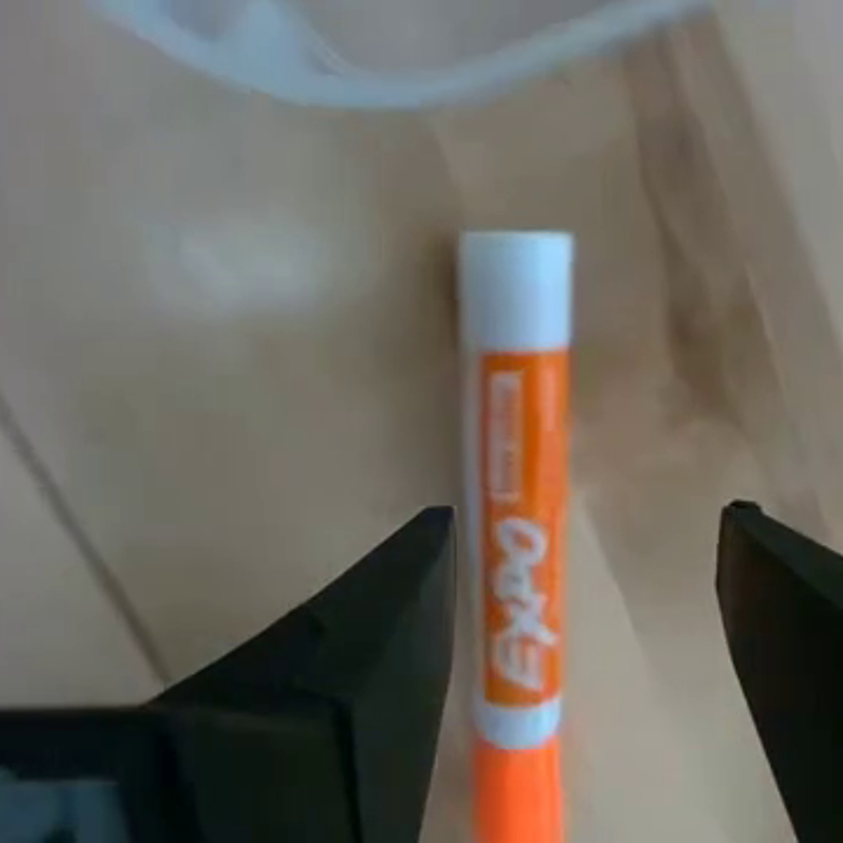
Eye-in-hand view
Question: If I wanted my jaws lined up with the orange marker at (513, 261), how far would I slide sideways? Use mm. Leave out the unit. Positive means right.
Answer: -13

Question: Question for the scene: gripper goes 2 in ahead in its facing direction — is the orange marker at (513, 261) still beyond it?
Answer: nope

